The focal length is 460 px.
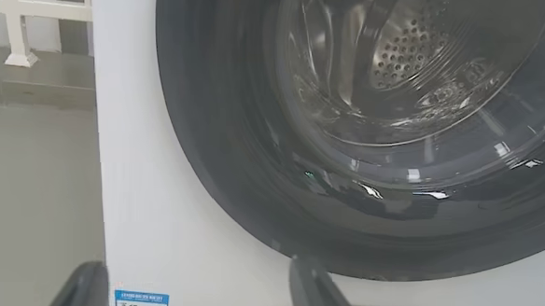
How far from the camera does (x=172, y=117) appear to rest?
38.4cm

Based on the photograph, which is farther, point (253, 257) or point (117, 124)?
point (253, 257)

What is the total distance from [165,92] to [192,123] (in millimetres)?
33

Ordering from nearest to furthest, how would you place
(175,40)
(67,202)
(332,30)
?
(175,40)
(332,30)
(67,202)

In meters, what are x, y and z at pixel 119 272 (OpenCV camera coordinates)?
(-0.173, 0.136, 0.500)

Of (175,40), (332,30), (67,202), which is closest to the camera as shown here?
(175,40)

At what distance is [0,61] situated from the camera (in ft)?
3.38

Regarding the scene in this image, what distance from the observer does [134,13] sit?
1.197 ft

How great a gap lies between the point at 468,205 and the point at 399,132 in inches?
3.82

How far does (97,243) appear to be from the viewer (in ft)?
2.42

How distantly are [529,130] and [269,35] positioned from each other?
278 mm

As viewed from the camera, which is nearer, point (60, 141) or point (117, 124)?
point (117, 124)

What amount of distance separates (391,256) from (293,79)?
20.5 cm

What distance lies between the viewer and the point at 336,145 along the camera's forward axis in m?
0.48

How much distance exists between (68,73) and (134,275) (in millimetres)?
684

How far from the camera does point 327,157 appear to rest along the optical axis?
469 millimetres

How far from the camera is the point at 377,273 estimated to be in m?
0.49

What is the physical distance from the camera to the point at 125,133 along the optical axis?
1.366 ft

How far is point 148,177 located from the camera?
44.3 centimetres

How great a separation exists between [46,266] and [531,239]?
0.65m

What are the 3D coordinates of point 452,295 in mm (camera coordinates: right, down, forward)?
(215, 173, 582)

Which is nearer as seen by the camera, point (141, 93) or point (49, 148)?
point (141, 93)

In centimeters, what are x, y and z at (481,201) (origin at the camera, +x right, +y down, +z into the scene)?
(20.0, 4.9, 47.7)
